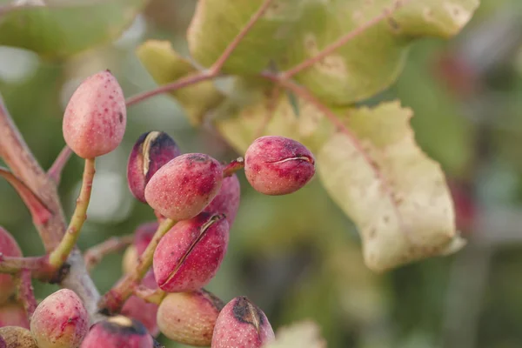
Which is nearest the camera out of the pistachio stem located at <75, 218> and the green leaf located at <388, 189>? the pistachio stem
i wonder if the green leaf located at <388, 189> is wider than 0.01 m yes
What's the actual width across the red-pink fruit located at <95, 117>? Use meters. 0.015 m
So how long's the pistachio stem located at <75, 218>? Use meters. 0.027 m
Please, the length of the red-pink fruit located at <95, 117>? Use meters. 0.021 m
